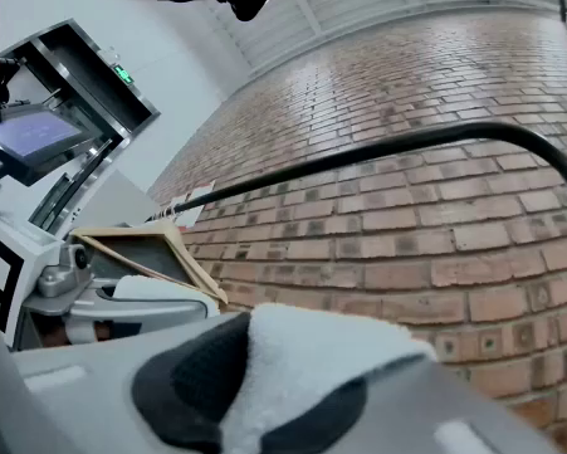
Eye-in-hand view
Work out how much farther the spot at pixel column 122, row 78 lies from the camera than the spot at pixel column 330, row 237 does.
approx. 1056mm

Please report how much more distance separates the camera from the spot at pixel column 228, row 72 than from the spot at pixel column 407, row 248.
approx. 2774mm

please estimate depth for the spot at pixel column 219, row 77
approx. 2954mm

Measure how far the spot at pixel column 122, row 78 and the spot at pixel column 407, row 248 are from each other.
approx. 3178mm

